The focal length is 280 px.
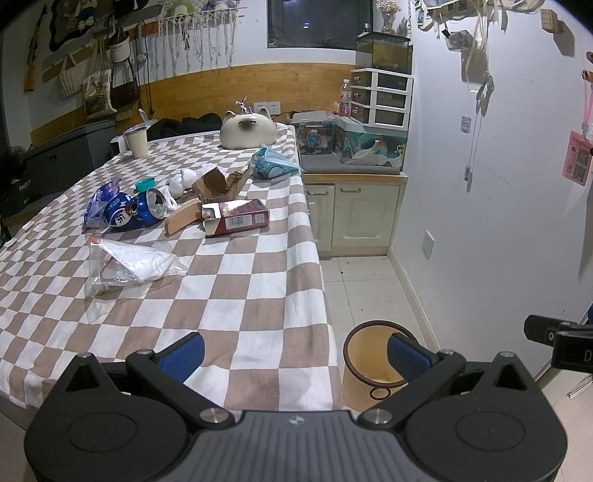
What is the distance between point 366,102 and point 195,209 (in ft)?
3.614

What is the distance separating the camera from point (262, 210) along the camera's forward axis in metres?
0.369

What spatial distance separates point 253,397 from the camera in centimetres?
18.3

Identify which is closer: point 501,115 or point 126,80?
point 501,115

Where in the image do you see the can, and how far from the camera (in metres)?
[135,210], 0.364 metres

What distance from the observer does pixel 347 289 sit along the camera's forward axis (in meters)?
1.374

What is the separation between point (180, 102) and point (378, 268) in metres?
1.634

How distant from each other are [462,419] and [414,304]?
127.8cm

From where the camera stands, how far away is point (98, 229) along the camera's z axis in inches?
15.81

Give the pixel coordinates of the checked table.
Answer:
(237, 282)

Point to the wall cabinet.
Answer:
(352,215)

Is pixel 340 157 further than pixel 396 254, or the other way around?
pixel 396 254

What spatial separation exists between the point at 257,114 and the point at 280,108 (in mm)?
984

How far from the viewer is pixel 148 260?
0.284 metres

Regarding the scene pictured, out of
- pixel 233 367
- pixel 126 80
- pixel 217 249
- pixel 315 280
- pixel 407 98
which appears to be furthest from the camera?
pixel 126 80

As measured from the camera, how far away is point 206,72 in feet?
4.445

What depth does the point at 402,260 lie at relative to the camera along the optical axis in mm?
1387

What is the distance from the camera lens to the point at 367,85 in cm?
104.4

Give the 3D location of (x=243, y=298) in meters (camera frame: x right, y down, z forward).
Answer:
(-0.052, 0.028, 0.267)

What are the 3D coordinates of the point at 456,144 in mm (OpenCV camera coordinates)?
(570, -448, 793)
